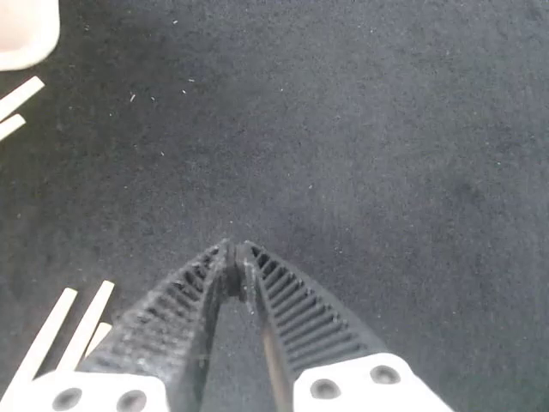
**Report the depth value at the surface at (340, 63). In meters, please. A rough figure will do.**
About 0.17 m.

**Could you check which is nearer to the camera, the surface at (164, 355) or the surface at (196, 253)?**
The surface at (164, 355).

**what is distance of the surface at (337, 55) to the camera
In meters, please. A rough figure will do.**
About 0.17 m.

